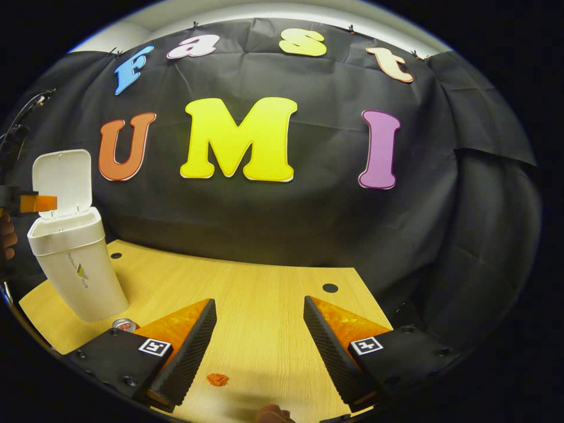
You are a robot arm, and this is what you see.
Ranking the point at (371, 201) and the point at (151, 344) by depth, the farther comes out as the point at (371, 201).
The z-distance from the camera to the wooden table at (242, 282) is 56.9 cm.
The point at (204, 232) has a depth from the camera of 62.4 cm.
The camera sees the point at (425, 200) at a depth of 58.4 cm.
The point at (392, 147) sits 52.8 cm from the camera.
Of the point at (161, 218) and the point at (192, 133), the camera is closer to the point at (192, 133).
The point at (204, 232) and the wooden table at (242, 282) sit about 23.8 cm from each other.
